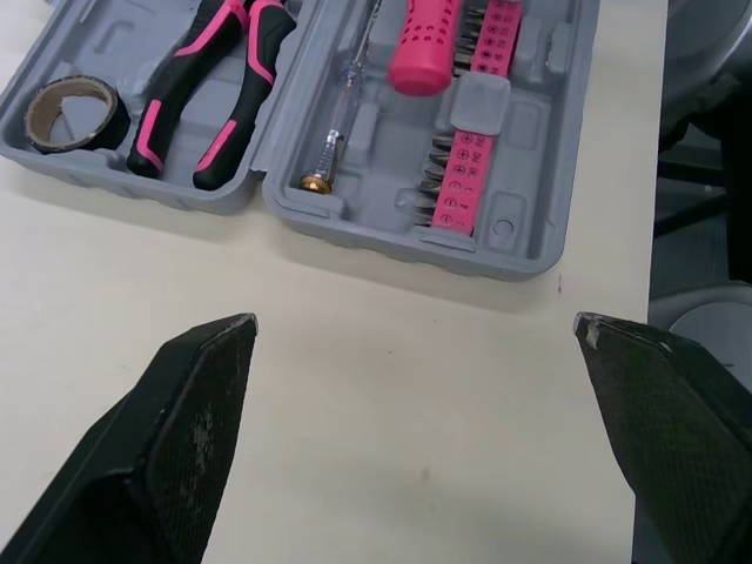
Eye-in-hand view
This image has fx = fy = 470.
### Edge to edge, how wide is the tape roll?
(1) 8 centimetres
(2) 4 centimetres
2

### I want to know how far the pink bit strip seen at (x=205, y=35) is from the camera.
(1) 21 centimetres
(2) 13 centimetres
1

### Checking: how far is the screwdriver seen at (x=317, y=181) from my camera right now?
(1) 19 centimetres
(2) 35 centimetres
1

